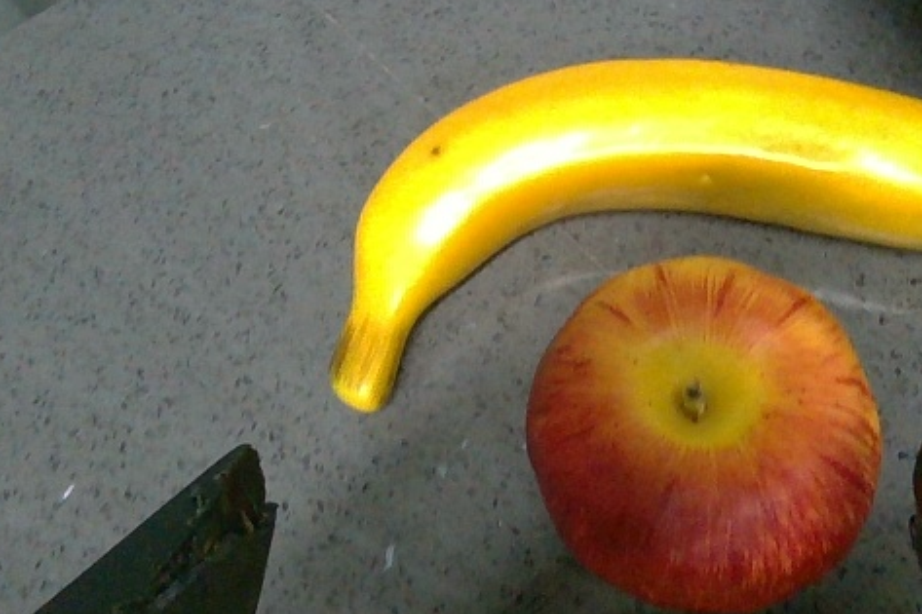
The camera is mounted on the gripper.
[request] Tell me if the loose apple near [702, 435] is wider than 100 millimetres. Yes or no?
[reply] no
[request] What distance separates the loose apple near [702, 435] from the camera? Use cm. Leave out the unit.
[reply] 13.8
